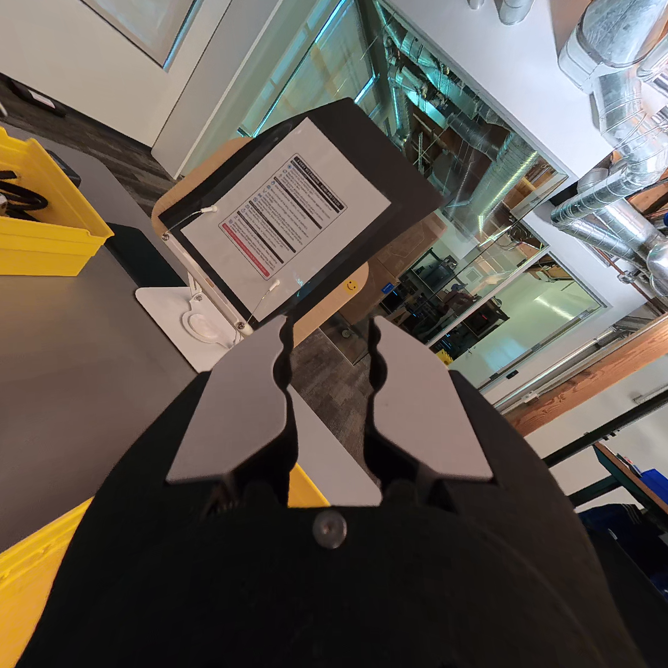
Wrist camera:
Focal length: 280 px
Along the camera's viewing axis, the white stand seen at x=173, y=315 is 542mm out.
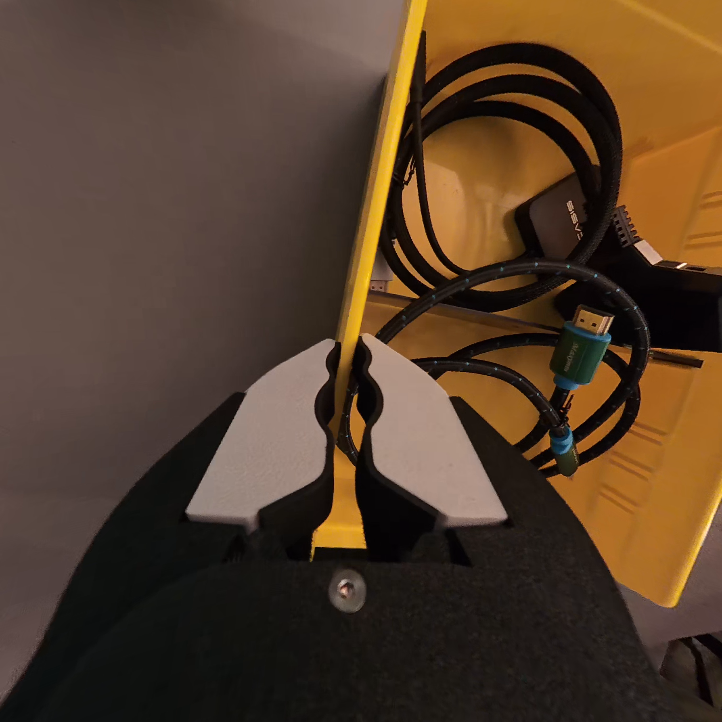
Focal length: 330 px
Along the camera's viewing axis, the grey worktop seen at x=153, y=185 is 179mm out.
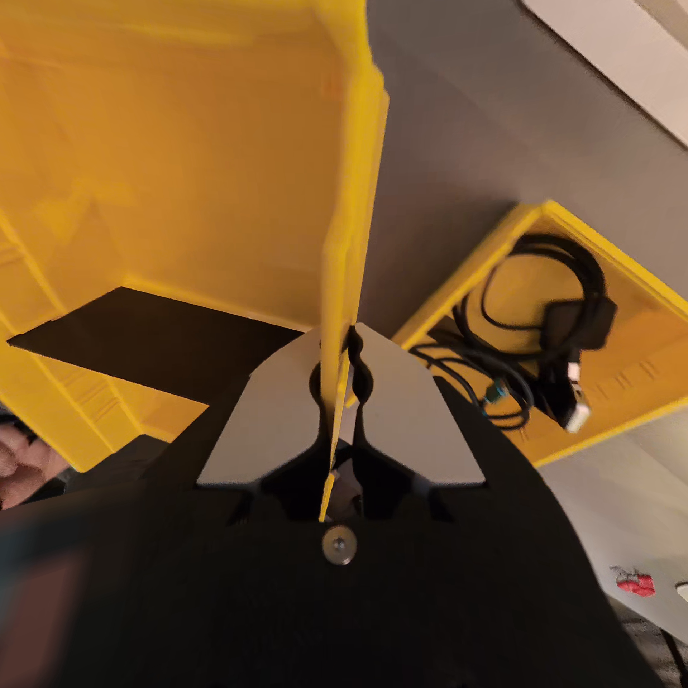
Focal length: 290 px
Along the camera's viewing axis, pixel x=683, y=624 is 649mm out.
